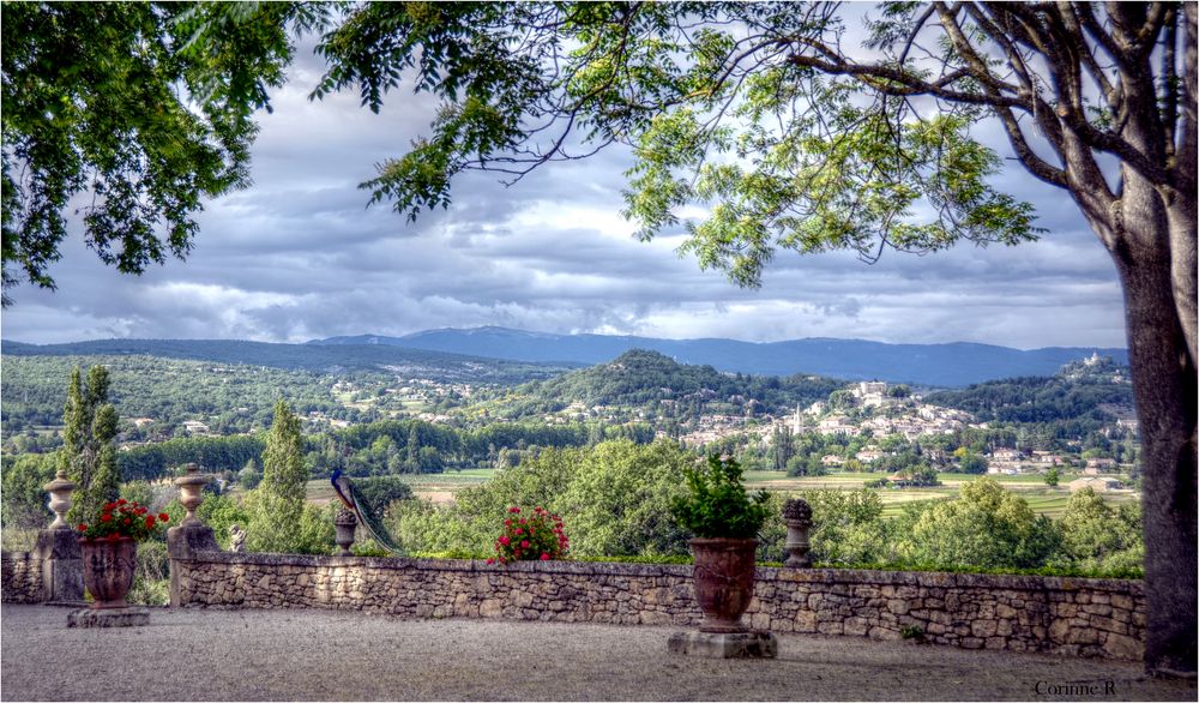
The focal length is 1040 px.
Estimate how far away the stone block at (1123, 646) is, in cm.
911.7
